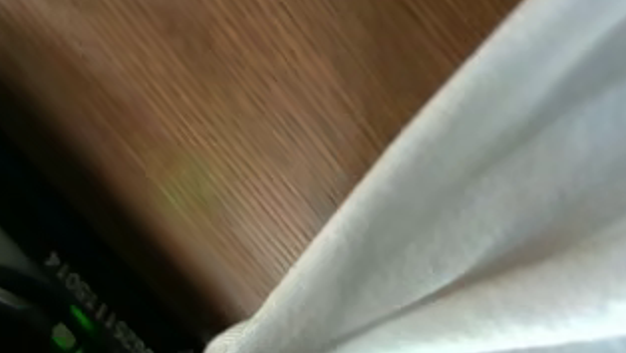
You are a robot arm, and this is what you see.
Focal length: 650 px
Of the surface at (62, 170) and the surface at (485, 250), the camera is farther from the surface at (62, 170).
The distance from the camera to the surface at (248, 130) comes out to one hundred sixty-six millimetres.
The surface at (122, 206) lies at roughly one hundred ninety-two millimetres from the camera.
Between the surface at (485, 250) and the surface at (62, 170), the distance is one hundred twenty-two millimetres.
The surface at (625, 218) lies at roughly one hundred forty-nine millimetres from the camera.
